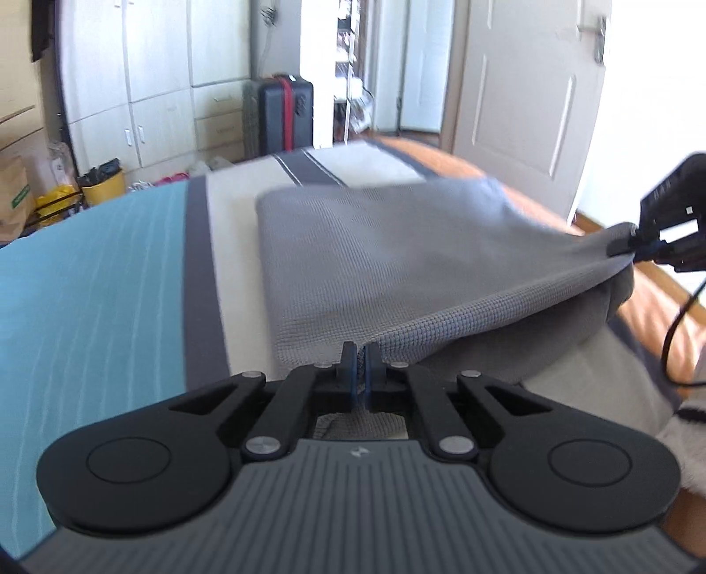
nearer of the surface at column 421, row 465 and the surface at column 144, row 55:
the surface at column 421, row 465
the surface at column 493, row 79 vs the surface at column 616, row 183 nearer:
the surface at column 616, row 183
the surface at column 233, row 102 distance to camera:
155.6 cm
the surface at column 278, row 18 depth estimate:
113.5 cm
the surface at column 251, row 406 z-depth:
8.0 cm
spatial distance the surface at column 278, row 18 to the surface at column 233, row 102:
57.4 cm
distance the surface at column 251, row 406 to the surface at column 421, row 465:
4.7 cm
